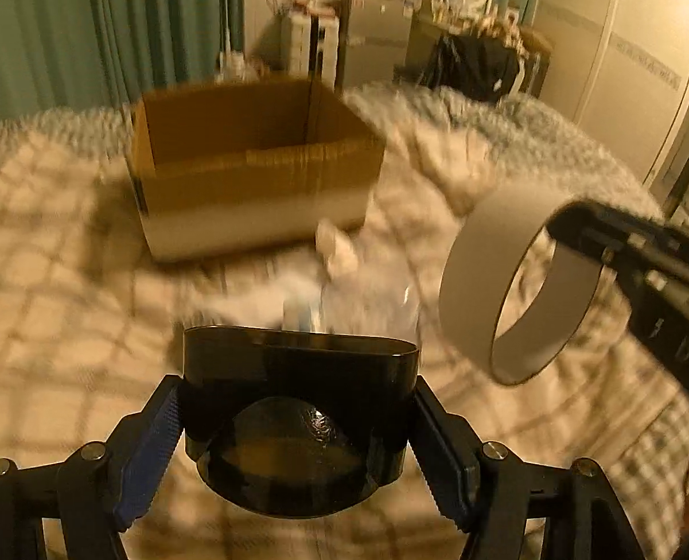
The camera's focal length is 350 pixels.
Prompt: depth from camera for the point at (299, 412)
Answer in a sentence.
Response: The estimated depth of the point at (299, 412) from the camera is 87 mm.

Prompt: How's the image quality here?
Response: It's soft and a bit blurry, with warm, dim indoor lighting.

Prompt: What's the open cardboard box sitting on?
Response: A plaid blanket on the bed

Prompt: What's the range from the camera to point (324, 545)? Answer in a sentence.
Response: The image puts point (324, 545) at a depth of 136 mm.

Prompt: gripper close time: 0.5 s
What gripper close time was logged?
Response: The logged gripper close time is 0.5 s.

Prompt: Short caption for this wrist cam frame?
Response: Gripper holding a black object over a bed

